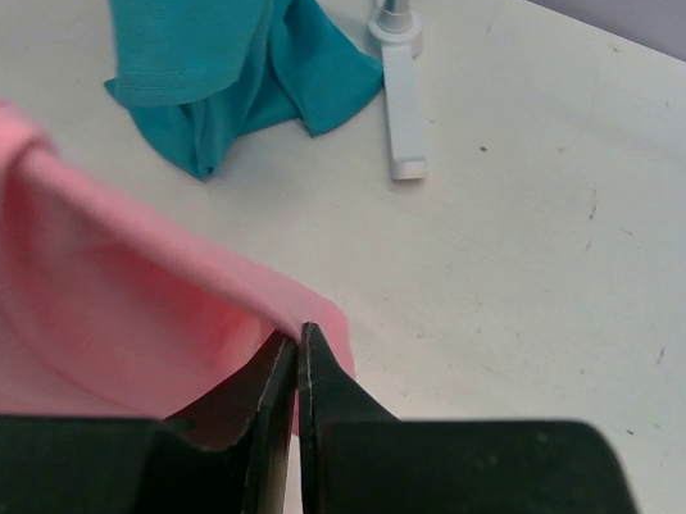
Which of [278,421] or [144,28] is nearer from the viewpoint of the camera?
[278,421]

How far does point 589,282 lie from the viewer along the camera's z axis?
42.4cm

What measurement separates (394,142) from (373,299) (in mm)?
145

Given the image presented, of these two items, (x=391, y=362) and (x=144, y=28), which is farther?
(x=391, y=362)

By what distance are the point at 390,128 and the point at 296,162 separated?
90mm

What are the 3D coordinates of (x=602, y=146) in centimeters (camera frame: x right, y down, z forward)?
(24.6, -10.5, 49.1)

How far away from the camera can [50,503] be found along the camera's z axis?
0.03 metres

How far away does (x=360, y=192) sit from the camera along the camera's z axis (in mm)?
455

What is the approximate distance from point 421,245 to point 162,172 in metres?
0.24

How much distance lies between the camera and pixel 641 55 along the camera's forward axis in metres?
0.55

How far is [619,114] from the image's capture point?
51.0 centimetres

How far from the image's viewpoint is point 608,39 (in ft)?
1.83

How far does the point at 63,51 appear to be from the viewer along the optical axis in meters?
0.52

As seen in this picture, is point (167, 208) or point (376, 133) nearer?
point (167, 208)

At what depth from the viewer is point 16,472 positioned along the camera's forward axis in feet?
0.10

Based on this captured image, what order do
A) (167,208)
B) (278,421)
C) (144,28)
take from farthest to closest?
1. (167,208)
2. (144,28)
3. (278,421)

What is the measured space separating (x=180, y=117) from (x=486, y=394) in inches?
13.61

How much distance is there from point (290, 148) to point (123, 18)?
276 mm

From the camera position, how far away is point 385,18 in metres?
0.51

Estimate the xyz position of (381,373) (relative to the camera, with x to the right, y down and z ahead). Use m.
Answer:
(0.029, 0.089, 0.381)

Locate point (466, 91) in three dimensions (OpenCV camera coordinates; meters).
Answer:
(0.123, -0.165, 0.516)

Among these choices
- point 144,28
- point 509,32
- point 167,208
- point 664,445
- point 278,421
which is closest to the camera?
point 278,421

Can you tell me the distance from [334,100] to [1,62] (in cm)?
35.3
